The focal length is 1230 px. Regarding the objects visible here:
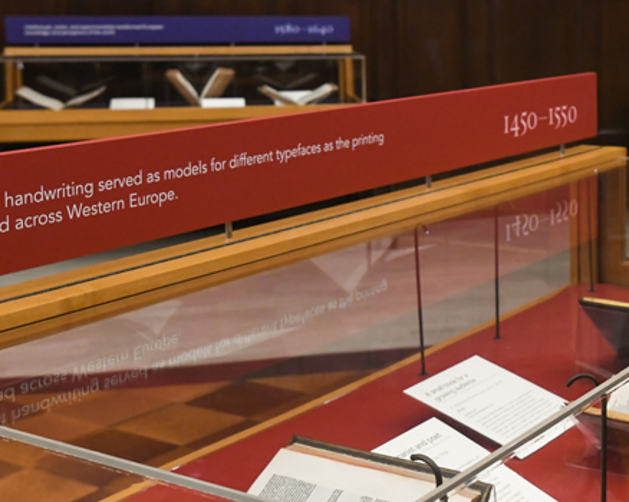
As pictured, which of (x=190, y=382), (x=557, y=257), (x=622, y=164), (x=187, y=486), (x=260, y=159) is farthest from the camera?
(x=622, y=164)

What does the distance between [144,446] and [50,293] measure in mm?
368

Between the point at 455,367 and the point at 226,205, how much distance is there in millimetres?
514

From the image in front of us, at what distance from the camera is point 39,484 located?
4.66 feet

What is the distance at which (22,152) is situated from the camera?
1.82m

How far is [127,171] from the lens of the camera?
2.03 metres

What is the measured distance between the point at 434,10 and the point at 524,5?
2.20 feet

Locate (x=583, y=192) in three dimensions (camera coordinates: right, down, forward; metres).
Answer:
(0.69, -0.15, 3.16)

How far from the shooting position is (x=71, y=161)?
191 cm

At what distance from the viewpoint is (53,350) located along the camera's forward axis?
5.93 feet

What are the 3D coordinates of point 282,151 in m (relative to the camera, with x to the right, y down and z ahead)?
(-0.06, -0.19, 2.42)

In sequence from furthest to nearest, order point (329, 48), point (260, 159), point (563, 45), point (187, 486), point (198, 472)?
point (563, 45)
point (329, 48)
point (260, 159)
point (198, 472)
point (187, 486)

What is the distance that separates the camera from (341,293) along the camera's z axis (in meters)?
2.38

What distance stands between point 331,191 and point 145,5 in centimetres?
598

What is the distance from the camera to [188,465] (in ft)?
5.36

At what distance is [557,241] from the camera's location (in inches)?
113

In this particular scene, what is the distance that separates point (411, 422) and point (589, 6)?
7.51m

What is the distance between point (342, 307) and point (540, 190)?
3.14ft

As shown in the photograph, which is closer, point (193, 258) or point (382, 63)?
point (193, 258)

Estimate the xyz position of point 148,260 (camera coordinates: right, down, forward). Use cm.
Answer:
(-29, 2, 217)

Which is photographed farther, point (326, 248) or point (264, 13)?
point (264, 13)

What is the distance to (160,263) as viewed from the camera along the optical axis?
2147 millimetres

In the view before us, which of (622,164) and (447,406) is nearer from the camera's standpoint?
(447,406)
